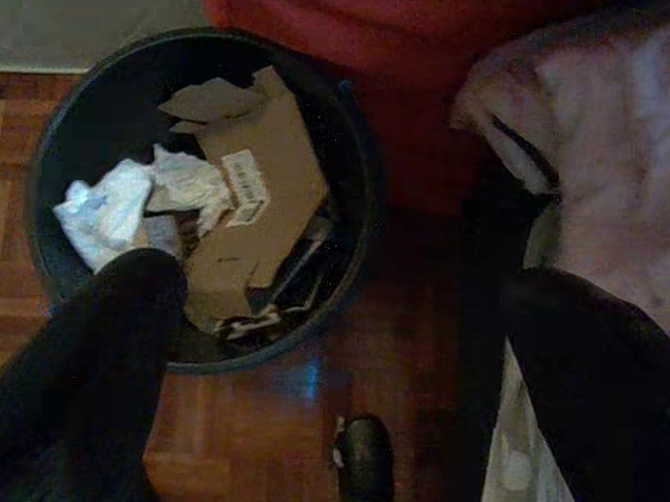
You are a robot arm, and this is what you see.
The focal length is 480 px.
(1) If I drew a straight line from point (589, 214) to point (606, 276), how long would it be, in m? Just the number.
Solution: 0.042
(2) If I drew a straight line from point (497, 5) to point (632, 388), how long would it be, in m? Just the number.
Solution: 0.318
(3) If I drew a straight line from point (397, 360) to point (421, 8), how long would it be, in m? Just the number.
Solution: 0.450
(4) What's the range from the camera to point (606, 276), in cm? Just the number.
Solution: 28.5
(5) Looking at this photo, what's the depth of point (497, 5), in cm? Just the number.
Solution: 31.9
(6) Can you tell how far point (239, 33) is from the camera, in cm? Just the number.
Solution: 39.8
